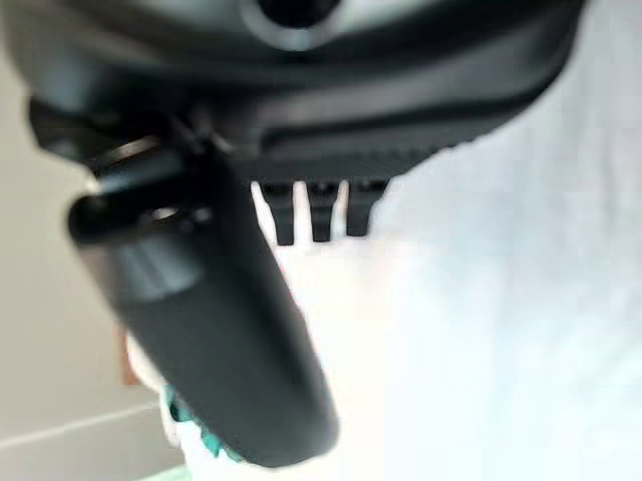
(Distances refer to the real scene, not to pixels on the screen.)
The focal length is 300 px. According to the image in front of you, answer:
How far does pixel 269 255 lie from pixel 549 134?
166mm

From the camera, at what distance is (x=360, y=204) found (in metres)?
0.13

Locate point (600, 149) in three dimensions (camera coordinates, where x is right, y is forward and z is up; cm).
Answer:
(15.3, 16.4, 5.5)

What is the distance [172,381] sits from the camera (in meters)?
0.06

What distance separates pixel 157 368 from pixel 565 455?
0.798 feet

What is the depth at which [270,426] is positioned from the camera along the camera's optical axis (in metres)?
0.07

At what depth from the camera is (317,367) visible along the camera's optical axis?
3.08 inches

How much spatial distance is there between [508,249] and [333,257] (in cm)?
10.0

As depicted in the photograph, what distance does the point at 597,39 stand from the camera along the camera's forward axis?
15.4cm

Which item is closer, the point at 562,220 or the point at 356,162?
the point at 356,162

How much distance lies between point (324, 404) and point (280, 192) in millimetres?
78

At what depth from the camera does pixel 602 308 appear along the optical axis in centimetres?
17.8

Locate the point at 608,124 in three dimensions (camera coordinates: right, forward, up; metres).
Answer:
(0.157, 0.163, 0.069)

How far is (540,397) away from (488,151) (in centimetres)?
14.2

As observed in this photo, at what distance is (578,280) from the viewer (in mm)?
171

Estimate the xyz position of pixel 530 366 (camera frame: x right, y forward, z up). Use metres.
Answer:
(0.117, 0.168, -0.064)

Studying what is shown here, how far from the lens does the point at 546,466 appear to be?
180mm

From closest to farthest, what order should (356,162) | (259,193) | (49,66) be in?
(49,66), (356,162), (259,193)

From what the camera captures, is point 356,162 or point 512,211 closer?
point 356,162

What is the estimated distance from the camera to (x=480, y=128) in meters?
0.06

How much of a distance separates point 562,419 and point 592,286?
0.08 metres

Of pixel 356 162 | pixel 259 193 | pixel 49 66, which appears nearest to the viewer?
pixel 49 66

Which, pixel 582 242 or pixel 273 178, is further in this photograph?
pixel 582 242
